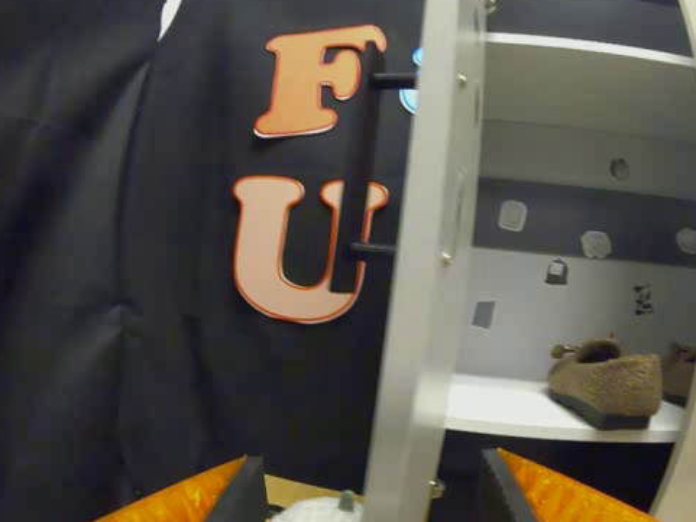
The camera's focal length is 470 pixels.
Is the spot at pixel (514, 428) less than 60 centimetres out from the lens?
Yes
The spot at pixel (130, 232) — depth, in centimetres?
98.1 centimetres
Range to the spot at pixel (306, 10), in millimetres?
1035 millimetres
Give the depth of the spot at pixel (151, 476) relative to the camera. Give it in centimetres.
100.7 centimetres
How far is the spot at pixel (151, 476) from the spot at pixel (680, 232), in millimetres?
1324 millimetres
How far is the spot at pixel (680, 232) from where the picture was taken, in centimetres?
62.3 centimetres
